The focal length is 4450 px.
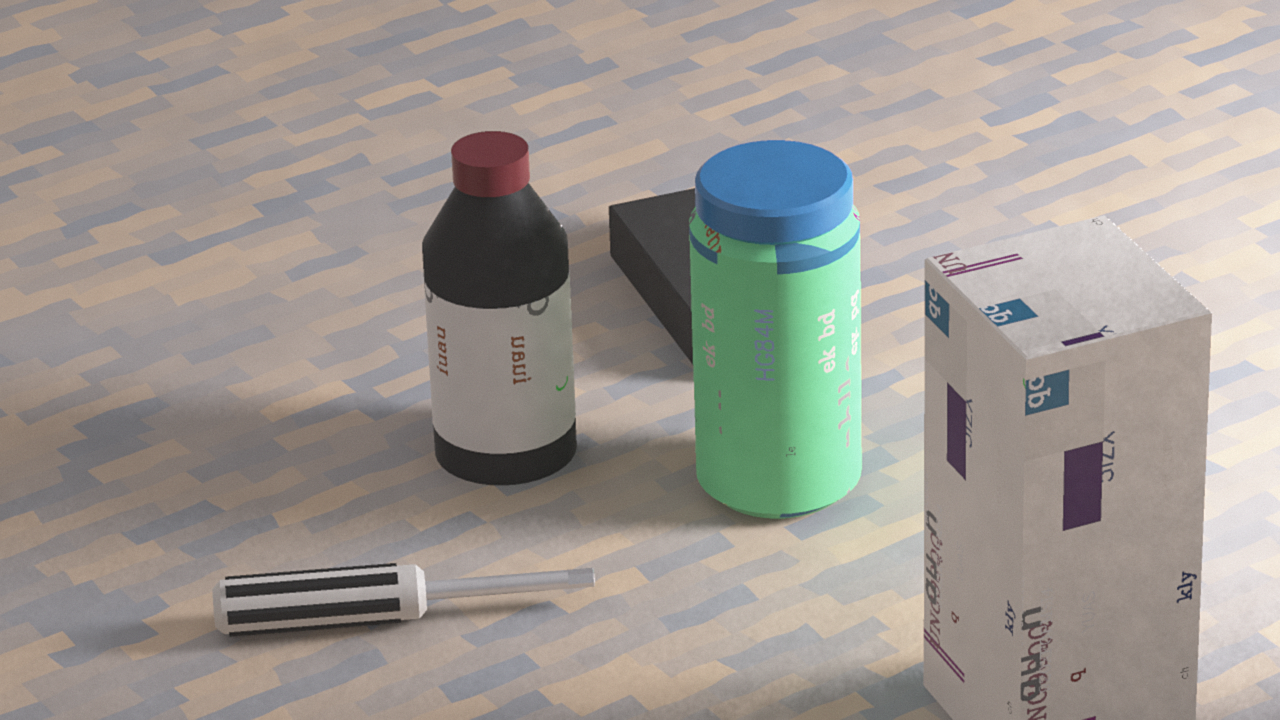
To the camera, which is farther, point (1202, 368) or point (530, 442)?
point (530, 442)

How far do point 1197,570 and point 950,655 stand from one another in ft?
0.330

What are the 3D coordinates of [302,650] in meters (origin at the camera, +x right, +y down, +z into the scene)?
(-0.126, 0.109, 1.666)

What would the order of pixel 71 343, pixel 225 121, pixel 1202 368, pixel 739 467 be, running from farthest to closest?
pixel 225 121
pixel 71 343
pixel 739 467
pixel 1202 368

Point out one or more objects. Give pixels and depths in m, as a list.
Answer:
- bottle [499, 320]: 1.723 m
- jar [776, 328]: 1.684 m

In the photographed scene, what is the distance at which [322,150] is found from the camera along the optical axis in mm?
2011

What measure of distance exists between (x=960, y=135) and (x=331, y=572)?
459 millimetres

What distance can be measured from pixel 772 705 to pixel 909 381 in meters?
0.236

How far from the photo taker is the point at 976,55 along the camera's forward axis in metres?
2.073

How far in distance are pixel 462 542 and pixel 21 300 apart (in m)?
0.279

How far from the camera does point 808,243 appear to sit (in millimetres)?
1673

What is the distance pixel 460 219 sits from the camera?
171.8 centimetres

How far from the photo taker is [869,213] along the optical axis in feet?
6.380

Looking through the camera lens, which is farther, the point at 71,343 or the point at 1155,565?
the point at 71,343

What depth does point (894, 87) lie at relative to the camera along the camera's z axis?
2047mm

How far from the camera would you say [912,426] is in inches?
70.50

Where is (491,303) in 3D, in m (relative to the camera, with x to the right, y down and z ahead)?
(-0.057, -0.022, 1.719)

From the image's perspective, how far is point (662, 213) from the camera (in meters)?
1.897
